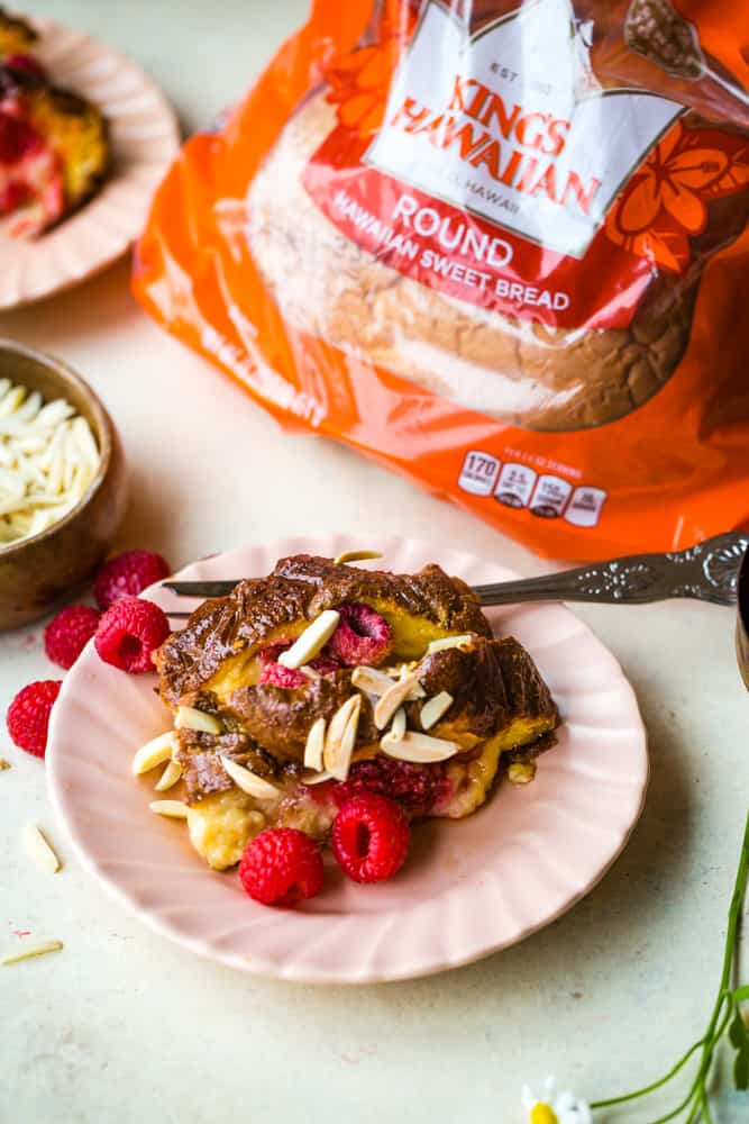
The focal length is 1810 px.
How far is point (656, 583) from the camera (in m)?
0.575
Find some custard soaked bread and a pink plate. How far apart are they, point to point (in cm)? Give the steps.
Custard soaked bread: pixel (343, 700), depth ≈ 49.6 cm
Pink plate: pixel (442, 864), depth ≈ 50.8 cm
Difference in the image plane ≈ 5.5 cm
Depth difference = 50.8 - 49.6 = 1.2 cm
Straight-line distance = √(difference in the image plane² + depth difference²) = √(5.5² + 1.2²) = 5.6 cm
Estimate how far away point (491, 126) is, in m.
0.589
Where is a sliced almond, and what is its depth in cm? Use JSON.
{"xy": [341, 737], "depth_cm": 49.2}
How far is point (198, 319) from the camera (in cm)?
66.1
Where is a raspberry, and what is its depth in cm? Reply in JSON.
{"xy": [398, 783], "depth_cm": 50.6}
